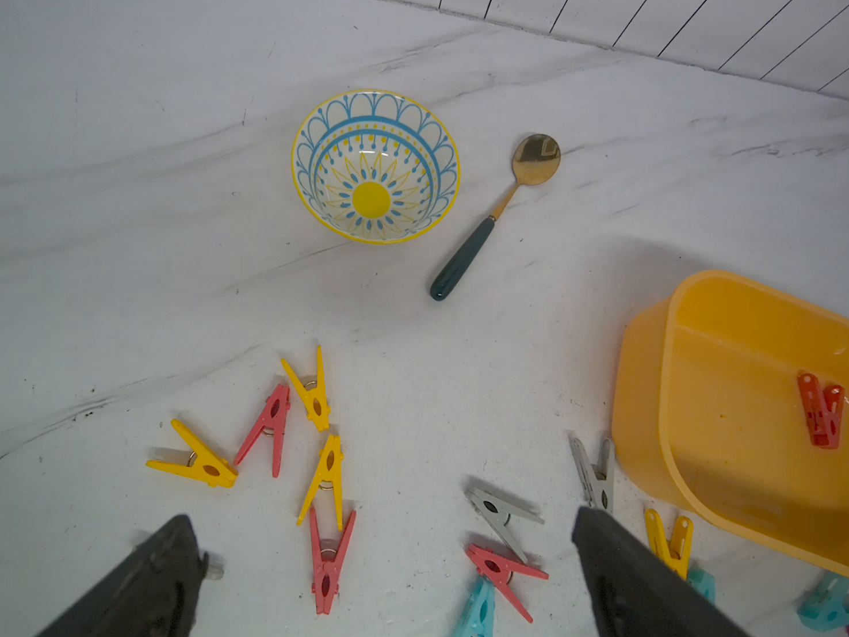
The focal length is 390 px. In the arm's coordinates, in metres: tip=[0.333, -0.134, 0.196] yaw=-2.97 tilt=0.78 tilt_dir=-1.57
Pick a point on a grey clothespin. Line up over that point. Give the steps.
Grey clothespin: at (494, 509)
Where the gripper would land: (330, 469)
Error right in the picture ≈ 0.114 m
Error up in the picture ≈ -0.026 m
Picture right, in the arm's axes = (cos(yaw), sin(yaw)) = (cos(-2.97), sin(-2.97)) = (-0.985, -0.171)
Picture up, in the arm's axes = (-sin(yaw), cos(yaw)) = (0.171, -0.985)
Move = error right · picture right + error up · picture up = 0.114 · (-0.985, -0.171) + (-0.026) · (0.171, -0.985) = (-0.117, 0.006) m
Target = tip + move = (0.333, -0.134) + (-0.117, 0.006) = (0.216, -0.128) m
Length of the move = √((-0.117)² + 0.006²) = 0.117 m
Lined up before the move (within 0.02 m)? 0.117 ≥ 0.02, so no
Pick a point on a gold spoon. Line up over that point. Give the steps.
Gold spoon: at (537, 156)
Where the gripper would land: (330, 469)
Error right in the picture ≈ 0.171 m
Error up in the picture ≈ 0.234 m
Picture right, in the arm's axes = (cos(yaw), sin(yaw)) = (cos(-2.97), sin(-2.97)) = (-0.985, -0.171)
Picture up, in the arm's axes = (-sin(yaw), cos(yaw)) = (0.171, -0.985)
Move = error right · picture right + error up · picture up = 0.171 · (-0.985, -0.171) + 0.234 · (0.171, -0.985) = (-0.128, -0.260) m
Target = tip + move = (0.333, -0.134) + (-0.128, -0.260) = (0.205, -0.394) m
Length of the move = √((-0.128)² + (-0.260)²) = 0.290 m
Lined up before the move (within 0.02 m)? 0.290 ≥ 0.02, so no
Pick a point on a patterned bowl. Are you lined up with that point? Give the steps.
Patterned bowl: at (376, 154)
Where the gripper would land: (330, 469)
Error right in the picture ≈ 0.033 m
Error up in the picture ≈ 0.229 m
Picture right, in the arm's axes = (cos(yaw), sin(yaw)) = (cos(-2.97), sin(-2.97)) = (-0.985, -0.171)
Picture up, in the arm's axes = (-sin(yaw), cos(yaw)) = (0.171, -0.985)
Move = error right · picture right + error up · picture up = 0.033 · (-0.985, -0.171) + 0.229 · (0.171, -0.985) = (0.007, -0.231) m
Target = tip + move = (0.333, -0.134) + (0.007, -0.231) = (0.340, -0.365) m
Length of the move = √(0.007² + (-0.231)²) = 0.231 m
Lined up (within 0.02 m)? 0.231 ≥ 0.02, so no
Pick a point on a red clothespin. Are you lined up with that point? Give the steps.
Red clothespin: at (494, 567)
Where the gripper would land: (330, 469)
Error right in the picture ≈ 0.112 m
Error up in the picture ≈ -0.059 m
Picture right, in the arm's axes = (cos(yaw), sin(yaw)) = (cos(-2.97), sin(-2.97)) = (-0.985, -0.171)
Picture up, in the arm's axes = (-sin(yaw), cos(yaw)) = (0.171, -0.985)
Move = error right · picture right + error up · picture up = 0.112 · (-0.985, -0.171) + (-0.059) · (0.171, -0.985) = (-0.120, 0.039) m
Target = tip + move = (0.333, -0.134) + (-0.120, 0.039) = (0.213, -0.095) m
Length of the move = √((-0.120)² + 0.039²) = 0.126 m
Lined up (within 0.02 m)? 0.126 ≥ 0.02, so no
